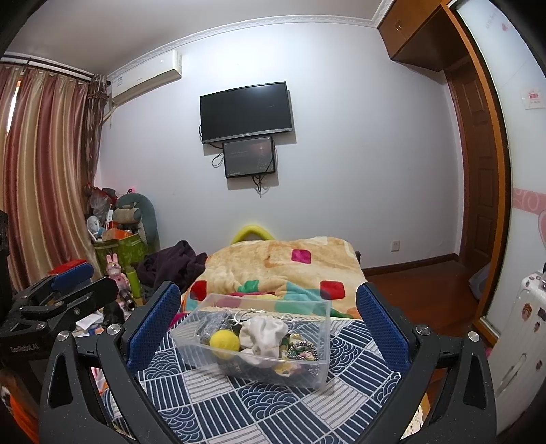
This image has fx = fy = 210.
Q: How much distance separates the camera from the ball near (224,343)? Measure in m. A rough figure will do. Use a full sentence.
A: The range from the camera to the ball near (224,343) is 0.3 metres.
Q: Compute the norm of the vector from the spot at pixel (220,222) to the ball near (224,343). Measure in m. A rough figure will do. Use a full sentence.
A: distance from the spot at pixel (220,222) to the ball near (224,343) is roughly 1.5 metres
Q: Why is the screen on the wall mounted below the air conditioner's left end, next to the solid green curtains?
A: The curtains at the left aren't solid green; they are striped in reddish and tan tones.
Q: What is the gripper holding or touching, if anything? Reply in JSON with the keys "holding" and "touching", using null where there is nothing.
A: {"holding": null, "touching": null}
Q: I need to know if the spot at pixel (116,157) is closer than 3 metres to the camera. Answer yes or no.
A: Yes.
Q: Depth check: is the patterned cloth near (238,402) in front of the spot at pixel (321,91) from the camera's point of view? Answer yes or no.
A: Yes.
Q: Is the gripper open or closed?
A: It is open.
